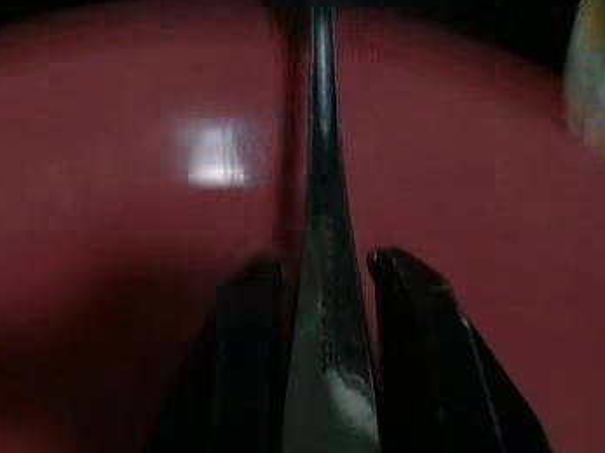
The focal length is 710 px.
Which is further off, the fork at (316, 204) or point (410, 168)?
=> point (410, 168)
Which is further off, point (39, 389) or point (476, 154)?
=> point (476, 154)
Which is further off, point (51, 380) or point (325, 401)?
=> point (51, 380)
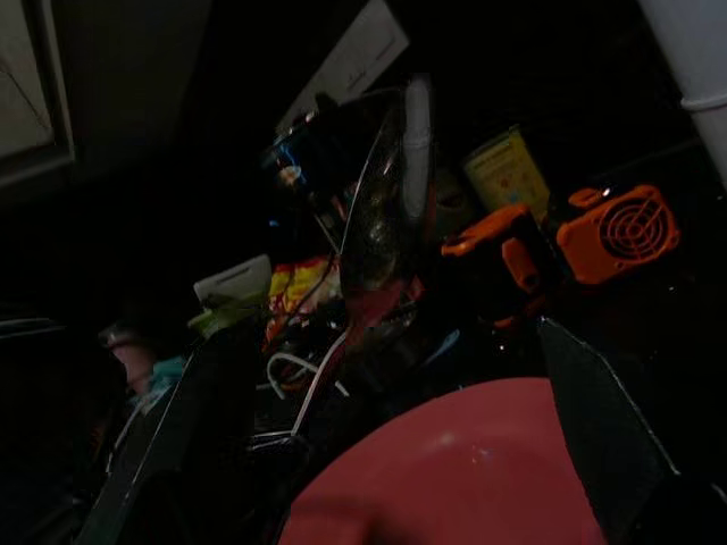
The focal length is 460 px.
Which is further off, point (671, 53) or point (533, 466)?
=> point (671, 53)
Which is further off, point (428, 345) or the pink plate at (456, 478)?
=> point (428, 345)
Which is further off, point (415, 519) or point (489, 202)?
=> point (489, 202)
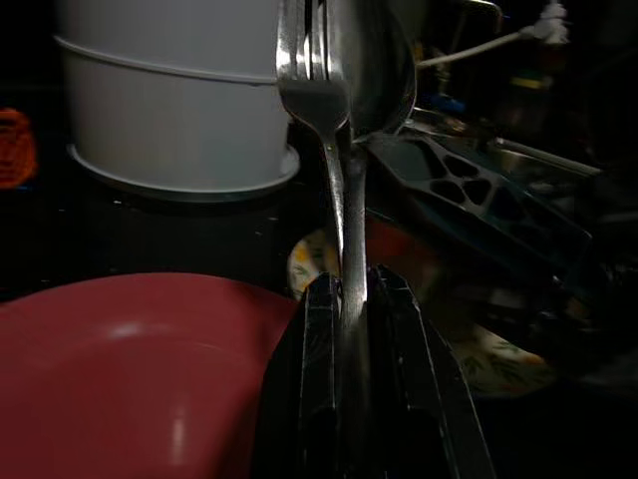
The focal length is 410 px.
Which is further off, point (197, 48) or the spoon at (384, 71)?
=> point (197, 48)
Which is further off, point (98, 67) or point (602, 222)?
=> point (98, 67)
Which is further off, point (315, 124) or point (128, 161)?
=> point (128, 161)
